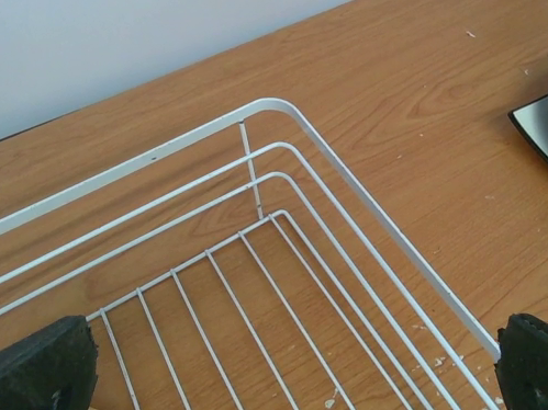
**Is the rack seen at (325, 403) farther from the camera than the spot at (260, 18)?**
No.

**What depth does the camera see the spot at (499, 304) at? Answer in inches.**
12.6 in.

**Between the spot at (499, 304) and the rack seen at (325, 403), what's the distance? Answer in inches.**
5.9 in.

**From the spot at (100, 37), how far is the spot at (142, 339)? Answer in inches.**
11.4 in.

